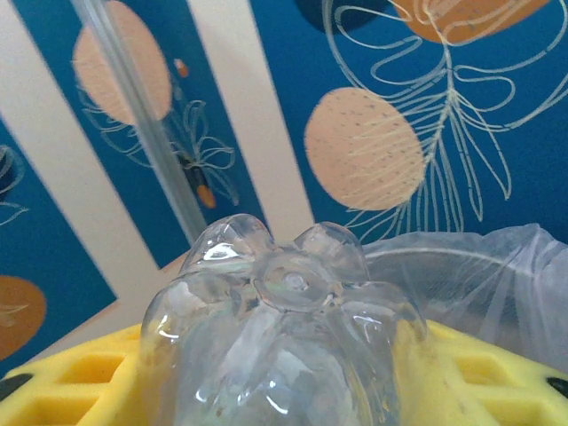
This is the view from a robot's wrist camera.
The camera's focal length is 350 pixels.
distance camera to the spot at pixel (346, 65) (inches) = 15.6
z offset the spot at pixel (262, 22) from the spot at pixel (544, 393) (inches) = 15.2
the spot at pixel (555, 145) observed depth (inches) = 11.8
